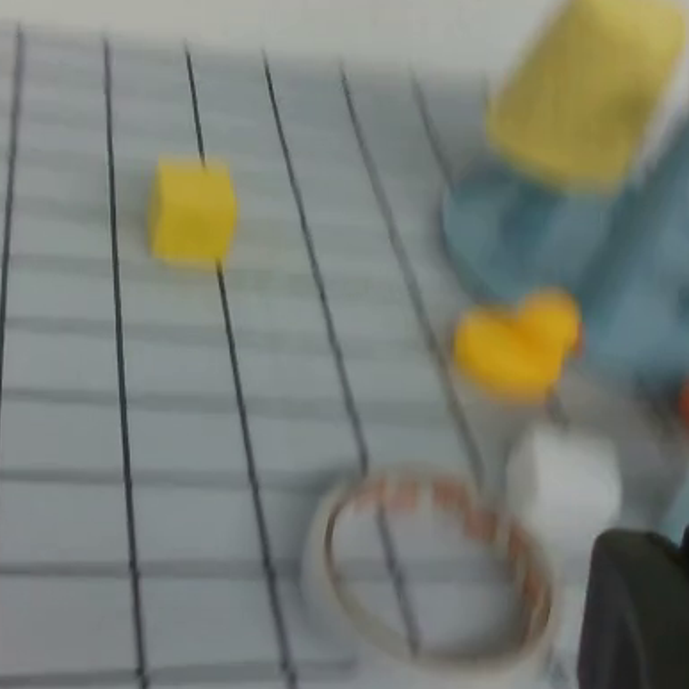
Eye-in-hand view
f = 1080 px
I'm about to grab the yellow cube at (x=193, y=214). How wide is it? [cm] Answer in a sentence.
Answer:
The real-world width of the yellow cube at (x=193, y=214) is close to 4 cm.
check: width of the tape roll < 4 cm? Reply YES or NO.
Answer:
NO
